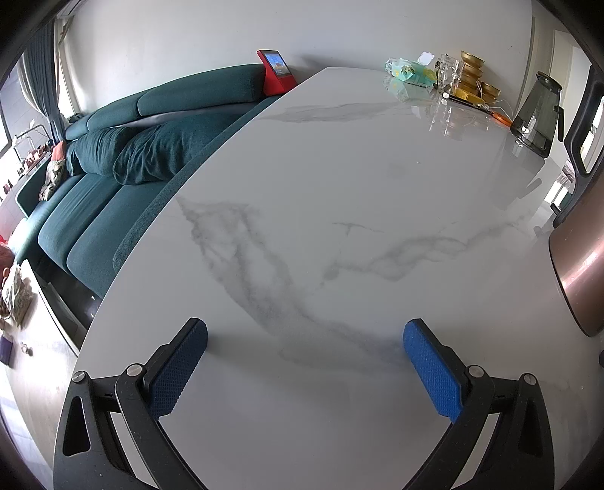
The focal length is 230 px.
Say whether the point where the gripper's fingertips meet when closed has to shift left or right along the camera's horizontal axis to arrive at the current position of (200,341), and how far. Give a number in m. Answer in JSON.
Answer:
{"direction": "left", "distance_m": 0.051}

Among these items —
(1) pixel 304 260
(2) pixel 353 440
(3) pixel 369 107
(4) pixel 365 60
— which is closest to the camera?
(2) pixel 353 440

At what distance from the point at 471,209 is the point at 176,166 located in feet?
3.07

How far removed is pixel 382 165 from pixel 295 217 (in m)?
0.11

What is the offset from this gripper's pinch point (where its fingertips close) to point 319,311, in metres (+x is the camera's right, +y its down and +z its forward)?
(0.009, -0.004, -0.010)

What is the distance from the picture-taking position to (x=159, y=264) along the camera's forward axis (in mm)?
138

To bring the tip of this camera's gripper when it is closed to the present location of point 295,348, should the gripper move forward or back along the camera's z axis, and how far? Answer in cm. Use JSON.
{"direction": "back", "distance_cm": 2.2}

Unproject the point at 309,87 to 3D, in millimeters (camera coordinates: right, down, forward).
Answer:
(12, -347, 393)

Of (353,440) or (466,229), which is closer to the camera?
(353,440)

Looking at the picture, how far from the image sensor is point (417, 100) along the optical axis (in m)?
0.39

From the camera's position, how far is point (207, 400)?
0.09 m

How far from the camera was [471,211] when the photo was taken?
0.17 metres

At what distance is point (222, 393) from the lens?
9.4cm

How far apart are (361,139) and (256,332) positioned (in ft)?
0.75

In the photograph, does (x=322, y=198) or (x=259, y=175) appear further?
(x=259, y=175)

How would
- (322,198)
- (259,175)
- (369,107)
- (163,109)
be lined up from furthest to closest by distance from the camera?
(163,109)
(369,107)
(259,175)
(322,198)

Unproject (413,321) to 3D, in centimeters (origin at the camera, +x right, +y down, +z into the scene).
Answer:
(5.5, 3.4, 10.2)

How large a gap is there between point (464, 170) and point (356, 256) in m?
0.20

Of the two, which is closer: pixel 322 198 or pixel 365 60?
pixel 322 198

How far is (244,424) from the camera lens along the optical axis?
85 millimetres

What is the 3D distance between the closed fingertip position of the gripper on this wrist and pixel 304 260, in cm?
3.2

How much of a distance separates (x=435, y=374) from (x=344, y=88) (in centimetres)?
51.2

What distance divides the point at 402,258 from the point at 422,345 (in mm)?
66

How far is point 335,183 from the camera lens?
0.18 meters

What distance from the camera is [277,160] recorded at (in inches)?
8.19

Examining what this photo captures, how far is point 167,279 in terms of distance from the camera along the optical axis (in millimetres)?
131

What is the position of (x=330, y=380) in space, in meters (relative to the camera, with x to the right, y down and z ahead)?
(0.013, 0.061, 0.099)
